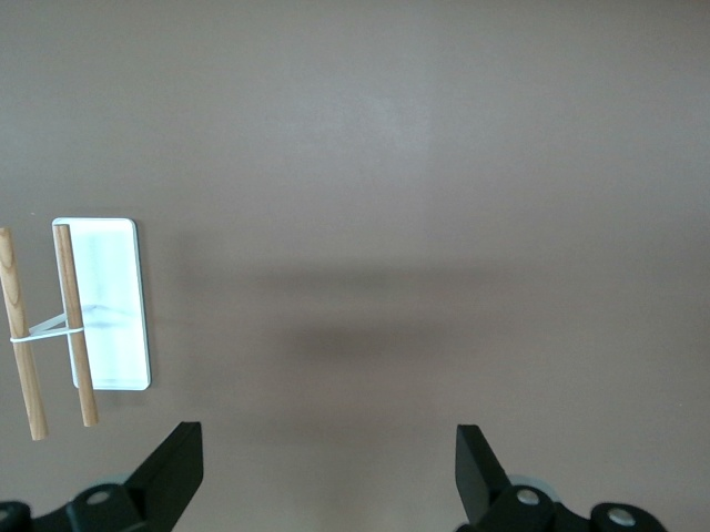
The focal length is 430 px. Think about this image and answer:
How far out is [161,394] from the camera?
0.607 metres

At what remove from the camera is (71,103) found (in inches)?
20.95

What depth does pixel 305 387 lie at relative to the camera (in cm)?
60.0

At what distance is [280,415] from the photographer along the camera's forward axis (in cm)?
61.0

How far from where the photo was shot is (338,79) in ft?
1.707

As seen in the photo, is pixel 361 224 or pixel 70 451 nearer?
pixel 361 224

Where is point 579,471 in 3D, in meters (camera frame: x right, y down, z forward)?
(0.321, 0.291, 0.618)

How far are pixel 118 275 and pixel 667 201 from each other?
0.718m

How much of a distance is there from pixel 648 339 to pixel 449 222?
317 millimetres

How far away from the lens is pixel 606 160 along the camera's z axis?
20.94 inches

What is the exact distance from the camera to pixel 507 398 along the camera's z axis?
59.7cm

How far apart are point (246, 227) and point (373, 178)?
175mm

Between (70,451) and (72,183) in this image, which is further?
(70,451)

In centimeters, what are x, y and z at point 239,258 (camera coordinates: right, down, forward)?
(-15.7, -1.6, 56.6)

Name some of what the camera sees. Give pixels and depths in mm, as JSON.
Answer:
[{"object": "rack", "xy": [102, 305], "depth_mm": 576}]

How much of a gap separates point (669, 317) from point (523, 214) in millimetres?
247

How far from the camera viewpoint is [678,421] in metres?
0.599

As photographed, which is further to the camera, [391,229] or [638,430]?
[638,430]
